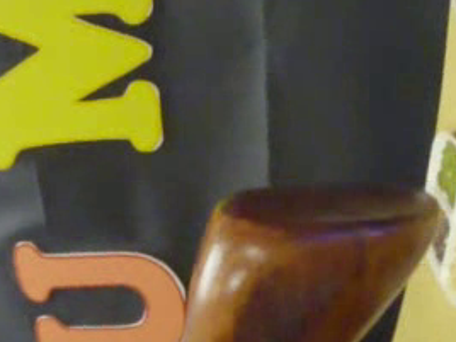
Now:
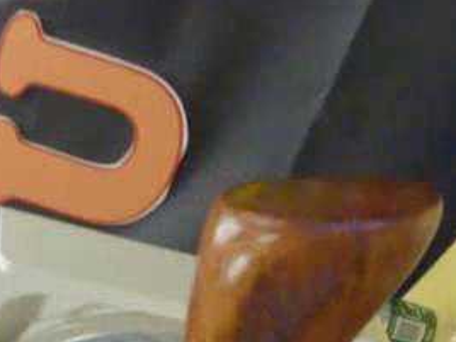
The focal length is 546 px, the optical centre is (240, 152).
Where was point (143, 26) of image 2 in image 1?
[110, 221]
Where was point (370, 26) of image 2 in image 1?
[269, 162]
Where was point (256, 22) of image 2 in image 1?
[191, 184]
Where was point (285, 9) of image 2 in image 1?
[207, 165]
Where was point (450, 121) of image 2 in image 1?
hidden
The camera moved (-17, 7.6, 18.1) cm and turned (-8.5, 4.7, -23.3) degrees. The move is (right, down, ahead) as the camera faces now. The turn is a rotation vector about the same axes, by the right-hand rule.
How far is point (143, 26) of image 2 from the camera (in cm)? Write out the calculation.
Match in image 1: (110, 221)
Lens distortion: too large to triangulate
Estimated depth ≈ 66.8 cm
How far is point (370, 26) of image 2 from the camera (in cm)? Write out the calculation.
Match in image 1: (269, 162)
Lens distortion: too large to triangulate
Estimated depth ≈ 65.2 cm
